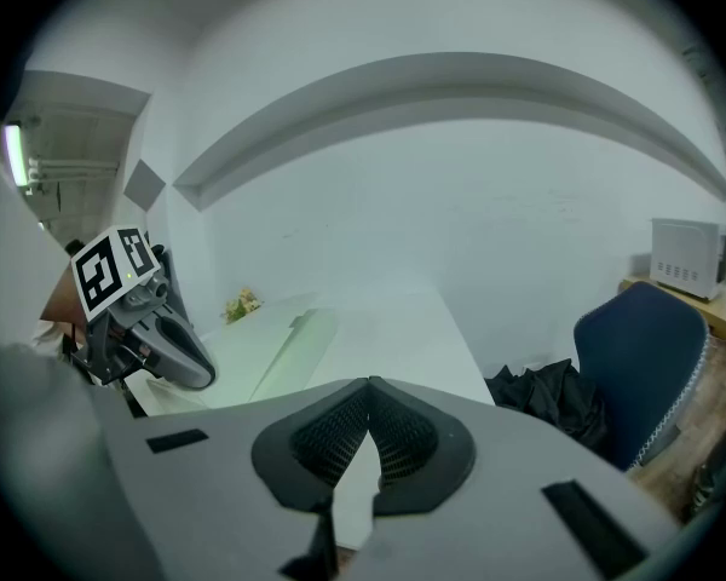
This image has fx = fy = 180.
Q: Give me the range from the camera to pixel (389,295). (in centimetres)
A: It's roughly 62.4 centimetres from the lens.
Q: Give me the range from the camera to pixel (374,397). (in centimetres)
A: 9.4 centimetres from the camera.
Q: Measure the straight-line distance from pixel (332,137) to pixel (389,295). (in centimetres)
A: Looks like 60.3 centimetres.
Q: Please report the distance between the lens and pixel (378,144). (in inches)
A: 20.0 inches.
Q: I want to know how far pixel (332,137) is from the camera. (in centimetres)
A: It's 53.4 centimetres away.
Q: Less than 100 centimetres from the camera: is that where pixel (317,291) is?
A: Yep.
